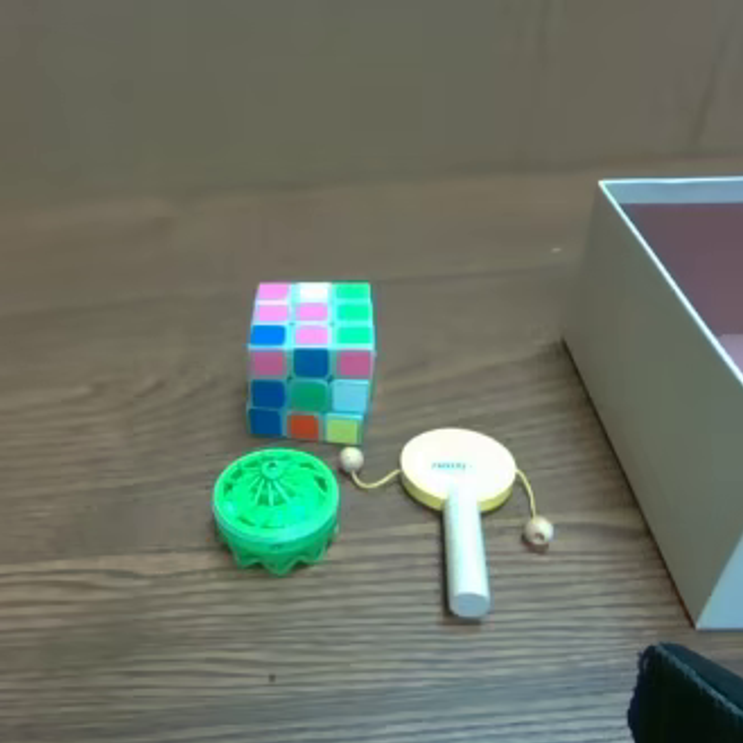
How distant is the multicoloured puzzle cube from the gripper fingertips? about 24.1 centimeters
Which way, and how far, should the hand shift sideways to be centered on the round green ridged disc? left by 0.3 centimeters
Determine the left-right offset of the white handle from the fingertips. right by 7.5 centimeters
